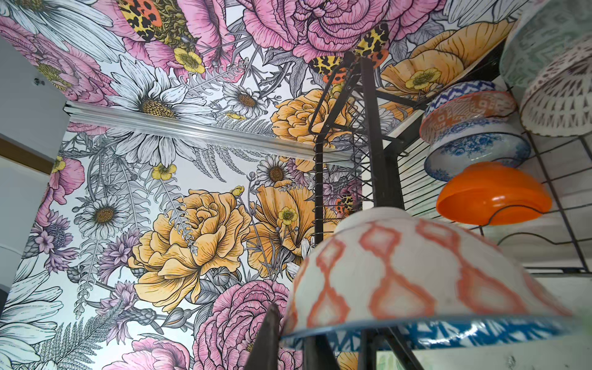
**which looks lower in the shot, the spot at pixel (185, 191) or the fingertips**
the fingertips

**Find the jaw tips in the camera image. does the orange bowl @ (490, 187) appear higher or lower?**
higher

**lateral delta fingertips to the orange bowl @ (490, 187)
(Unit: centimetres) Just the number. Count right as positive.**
23.4

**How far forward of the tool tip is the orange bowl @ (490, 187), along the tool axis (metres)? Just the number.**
0.162

